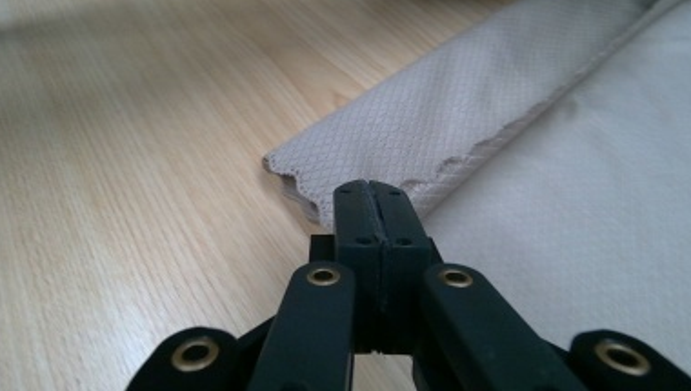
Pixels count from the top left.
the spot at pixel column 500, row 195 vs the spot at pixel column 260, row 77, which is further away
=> Seen from the camera, of the spot at pixel column 500, row 195 and the spot at pixel column 260, row 77 the further one is the spot at pixel column 260, row 77.
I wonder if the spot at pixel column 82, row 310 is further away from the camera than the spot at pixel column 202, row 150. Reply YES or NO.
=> NO
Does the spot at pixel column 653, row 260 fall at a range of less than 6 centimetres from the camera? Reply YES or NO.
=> NO
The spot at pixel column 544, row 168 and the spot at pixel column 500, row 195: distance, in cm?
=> In the real scene, the spot at pixel column 544, row 168 and the spot at pixel column 500, row 195 are separated by 2.3 centimetres, point to point.
